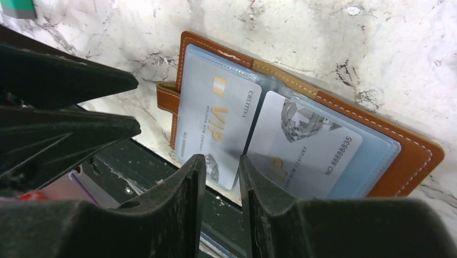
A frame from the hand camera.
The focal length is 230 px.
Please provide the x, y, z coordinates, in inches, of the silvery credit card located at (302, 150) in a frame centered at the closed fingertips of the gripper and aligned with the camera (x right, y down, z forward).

(1.8, -0.3, -0.8)

